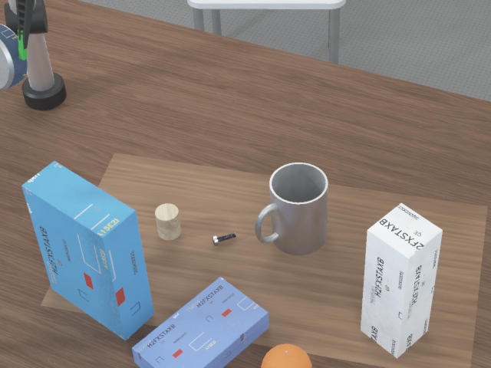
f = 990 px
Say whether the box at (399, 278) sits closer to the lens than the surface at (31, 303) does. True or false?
true
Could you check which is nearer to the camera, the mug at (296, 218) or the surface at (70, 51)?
the mug at (296, 218)
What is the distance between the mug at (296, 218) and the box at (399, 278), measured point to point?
23 cm
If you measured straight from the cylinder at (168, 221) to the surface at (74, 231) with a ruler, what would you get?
23 cm
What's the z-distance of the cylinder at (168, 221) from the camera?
148 cm
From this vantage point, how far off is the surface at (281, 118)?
169 cm
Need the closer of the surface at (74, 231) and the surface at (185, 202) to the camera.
the surface at (74, 231)
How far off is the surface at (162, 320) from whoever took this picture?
140 cm
